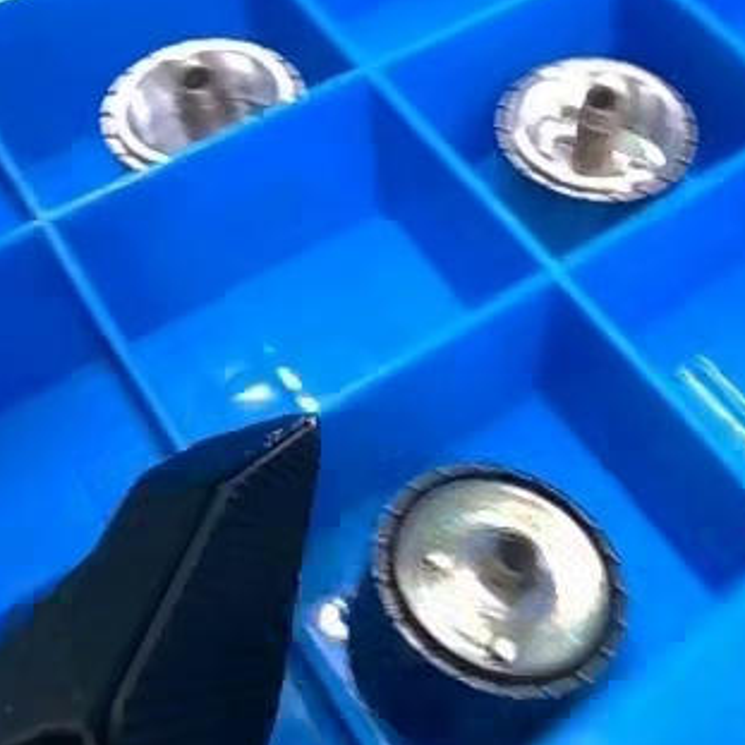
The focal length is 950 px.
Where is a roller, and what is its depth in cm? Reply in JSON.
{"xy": [492, 590], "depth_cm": 11.9}
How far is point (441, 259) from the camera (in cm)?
17.2
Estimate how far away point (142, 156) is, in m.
0.159
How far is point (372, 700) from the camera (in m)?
0.131
